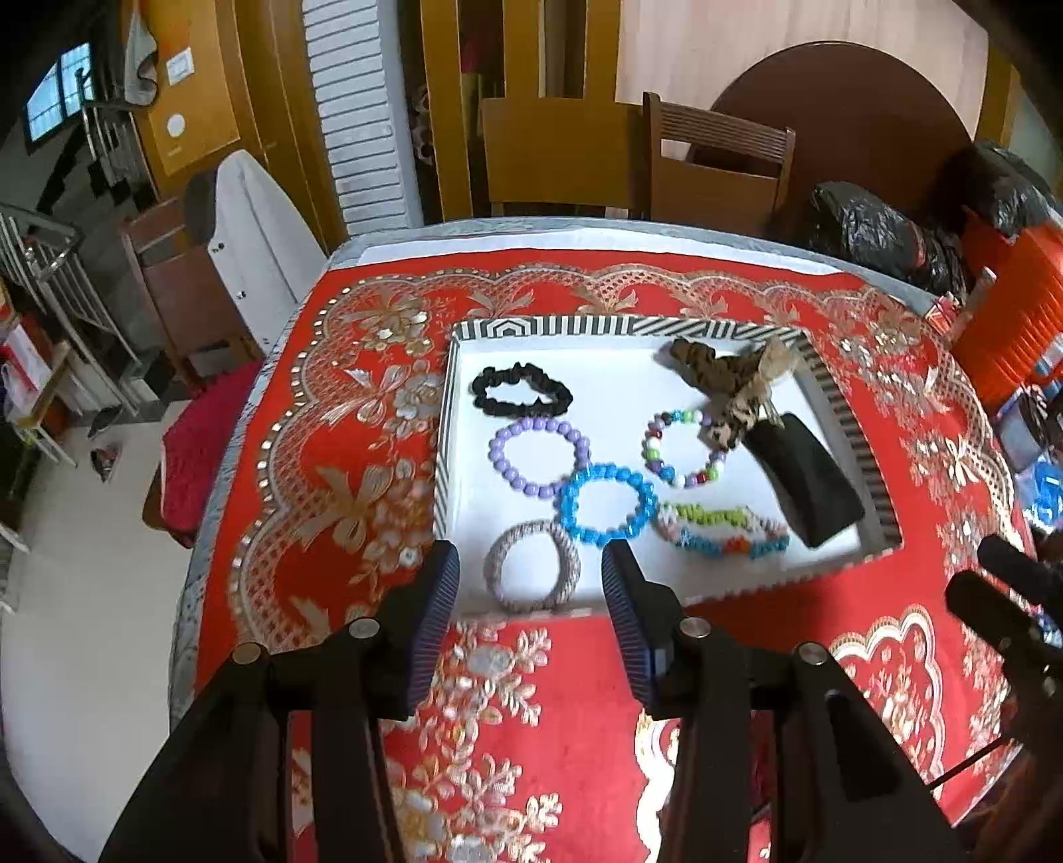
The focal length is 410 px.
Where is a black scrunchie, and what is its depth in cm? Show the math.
Pixel: (529, 372)
Edge pixels: (472, 392), (567, 388)
Span in pixels = sqrt((567 - 472)^2 + (392 - 388)^2) = 95 px
True span ≈ 7.3 cm
Distance = focal length * true span / span in pixels = 410 * 7.3 / 95 = 31.5 cm
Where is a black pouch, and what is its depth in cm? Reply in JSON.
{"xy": [824, 504], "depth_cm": 23.5}
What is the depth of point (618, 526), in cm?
25.7
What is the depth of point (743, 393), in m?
0.28
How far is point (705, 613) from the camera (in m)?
0.23
